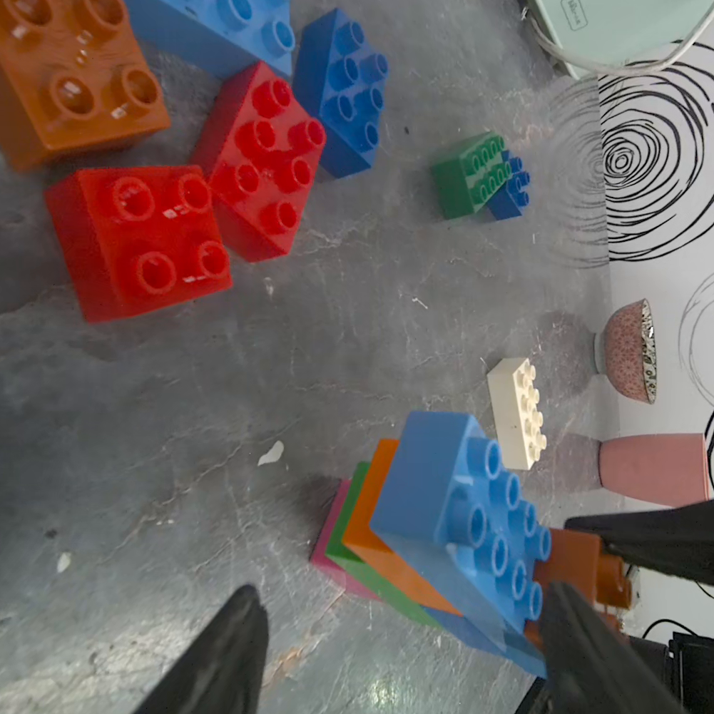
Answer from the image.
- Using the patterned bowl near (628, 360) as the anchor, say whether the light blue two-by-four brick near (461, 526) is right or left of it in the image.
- left
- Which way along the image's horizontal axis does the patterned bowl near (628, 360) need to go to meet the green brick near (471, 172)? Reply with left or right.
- left
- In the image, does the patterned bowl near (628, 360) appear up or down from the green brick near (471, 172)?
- down
